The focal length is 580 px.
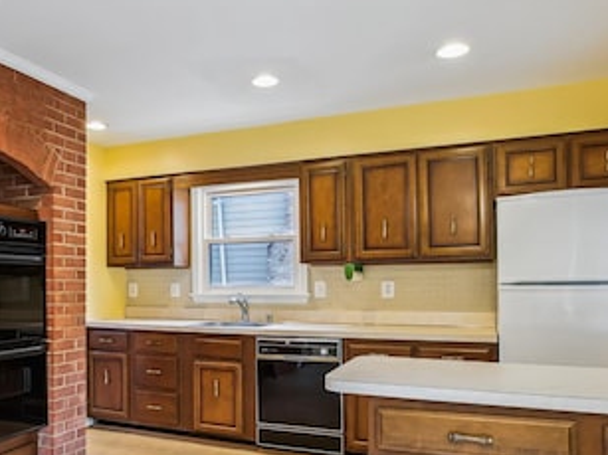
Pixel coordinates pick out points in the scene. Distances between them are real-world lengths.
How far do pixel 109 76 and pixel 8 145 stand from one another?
820 mm

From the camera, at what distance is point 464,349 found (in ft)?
12.9

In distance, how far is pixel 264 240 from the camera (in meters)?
5.04

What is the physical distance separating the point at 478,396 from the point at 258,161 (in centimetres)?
339

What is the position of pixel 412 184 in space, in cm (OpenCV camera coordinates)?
(73, -28, 446)

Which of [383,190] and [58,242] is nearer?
[58,242]

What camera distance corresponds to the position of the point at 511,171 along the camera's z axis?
14.1ft

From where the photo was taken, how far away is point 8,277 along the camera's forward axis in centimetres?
306

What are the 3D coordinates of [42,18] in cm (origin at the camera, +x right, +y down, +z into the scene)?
(-127, -101, 275)

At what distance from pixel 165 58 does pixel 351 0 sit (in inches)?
44.2

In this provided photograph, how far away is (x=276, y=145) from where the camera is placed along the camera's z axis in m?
4.95

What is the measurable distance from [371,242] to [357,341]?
2.61ft

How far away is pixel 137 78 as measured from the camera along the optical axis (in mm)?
3662

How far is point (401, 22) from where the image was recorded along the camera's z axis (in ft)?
10.5

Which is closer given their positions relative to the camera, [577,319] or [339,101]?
[577,319]

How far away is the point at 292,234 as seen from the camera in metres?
4.96

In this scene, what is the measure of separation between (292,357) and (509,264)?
4.96ft

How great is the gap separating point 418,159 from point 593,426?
2811mm

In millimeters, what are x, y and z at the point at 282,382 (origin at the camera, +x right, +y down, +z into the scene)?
(-170, 1123, 4166)

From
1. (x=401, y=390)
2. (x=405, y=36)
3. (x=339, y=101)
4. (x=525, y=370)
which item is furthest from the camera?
(x=339, y=101)

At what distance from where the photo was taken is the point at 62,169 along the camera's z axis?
345cm

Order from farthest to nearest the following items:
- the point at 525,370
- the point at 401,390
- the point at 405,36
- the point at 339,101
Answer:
1. the point at 339,101
2. the point at 405,36
3. the point at 525,370
4. the point at 401,390
